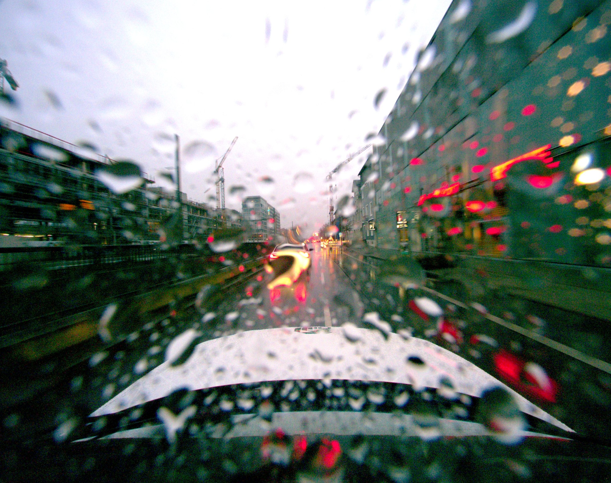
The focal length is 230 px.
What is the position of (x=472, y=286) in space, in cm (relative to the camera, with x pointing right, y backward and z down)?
(511, -720, 145)

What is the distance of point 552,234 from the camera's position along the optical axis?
31.8ft

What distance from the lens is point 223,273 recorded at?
793cm

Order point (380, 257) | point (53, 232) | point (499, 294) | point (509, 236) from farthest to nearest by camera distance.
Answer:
point (53, 232) > point (380, 257) > point (509, 236) > point (499, 294)

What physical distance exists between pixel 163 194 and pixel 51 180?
29499 millimetres

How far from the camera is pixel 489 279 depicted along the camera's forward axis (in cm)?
800

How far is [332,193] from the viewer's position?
3911cm

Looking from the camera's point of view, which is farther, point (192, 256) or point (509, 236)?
point (509, 236)

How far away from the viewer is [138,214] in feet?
194

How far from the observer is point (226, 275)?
8.18 m

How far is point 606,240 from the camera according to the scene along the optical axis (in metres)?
18.7

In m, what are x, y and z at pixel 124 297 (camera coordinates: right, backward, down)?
(-3.36, -4.13, 1.02)

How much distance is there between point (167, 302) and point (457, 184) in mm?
17675

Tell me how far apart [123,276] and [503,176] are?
1583 cm

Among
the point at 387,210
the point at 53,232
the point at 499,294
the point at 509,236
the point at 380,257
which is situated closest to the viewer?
the point at 499,294

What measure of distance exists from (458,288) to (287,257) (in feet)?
20.3

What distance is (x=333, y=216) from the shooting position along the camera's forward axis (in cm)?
3963

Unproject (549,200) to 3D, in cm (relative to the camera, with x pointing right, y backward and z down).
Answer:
(1020, -973, -165)

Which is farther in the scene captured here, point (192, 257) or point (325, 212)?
point (325, 212)

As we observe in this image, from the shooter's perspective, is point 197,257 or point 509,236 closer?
point 197,257

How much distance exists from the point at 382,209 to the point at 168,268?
33657 mm

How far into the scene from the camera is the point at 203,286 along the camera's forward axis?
6493 millimetres

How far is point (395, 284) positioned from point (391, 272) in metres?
2.71
